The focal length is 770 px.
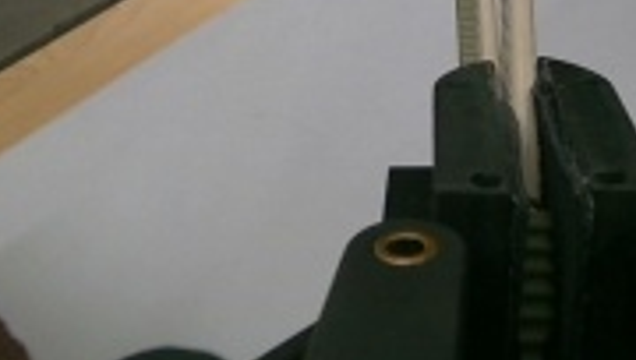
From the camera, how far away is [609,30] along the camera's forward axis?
458mm

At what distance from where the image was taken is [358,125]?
43.9cm

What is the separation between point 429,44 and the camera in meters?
0.473

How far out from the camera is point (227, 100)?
46.8 cm

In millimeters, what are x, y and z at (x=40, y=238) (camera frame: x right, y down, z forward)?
(-139, 28, 425)

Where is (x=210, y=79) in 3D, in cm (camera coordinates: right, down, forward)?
(-6.4, -6.3, 48.3)

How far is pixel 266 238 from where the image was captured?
1.312 feet

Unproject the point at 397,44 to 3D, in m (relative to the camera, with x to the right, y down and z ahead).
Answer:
(0.051, -0.086, 0.478)

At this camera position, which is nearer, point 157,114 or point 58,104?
point 157,114

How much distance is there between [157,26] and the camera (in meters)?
0.555

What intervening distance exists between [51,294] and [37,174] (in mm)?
84

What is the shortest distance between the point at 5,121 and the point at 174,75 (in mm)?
111

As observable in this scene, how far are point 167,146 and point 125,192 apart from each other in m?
0.035

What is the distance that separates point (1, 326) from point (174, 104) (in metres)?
0.162

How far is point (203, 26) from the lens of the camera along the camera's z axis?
1.698 ft

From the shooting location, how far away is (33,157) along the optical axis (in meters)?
0.464

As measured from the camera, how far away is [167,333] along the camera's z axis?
375mm

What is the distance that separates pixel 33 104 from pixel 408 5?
0.248 m

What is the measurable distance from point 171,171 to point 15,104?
0.146 meters

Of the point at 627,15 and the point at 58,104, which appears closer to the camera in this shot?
the point at 627,15
